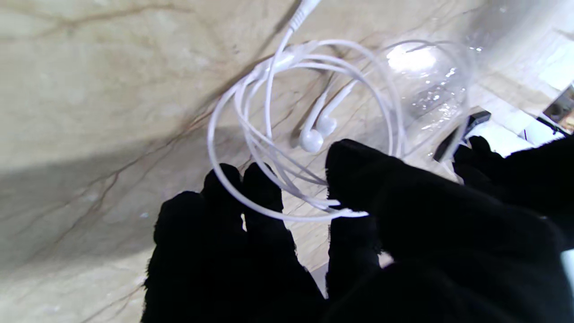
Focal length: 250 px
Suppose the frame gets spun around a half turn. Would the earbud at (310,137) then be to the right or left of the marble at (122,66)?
left
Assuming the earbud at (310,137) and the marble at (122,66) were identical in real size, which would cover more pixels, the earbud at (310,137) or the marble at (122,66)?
the marble
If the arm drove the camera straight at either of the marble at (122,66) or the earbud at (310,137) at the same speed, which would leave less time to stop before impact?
the marble
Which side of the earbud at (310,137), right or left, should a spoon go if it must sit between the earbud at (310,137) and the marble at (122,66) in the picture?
left
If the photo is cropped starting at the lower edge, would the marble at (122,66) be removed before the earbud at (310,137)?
no
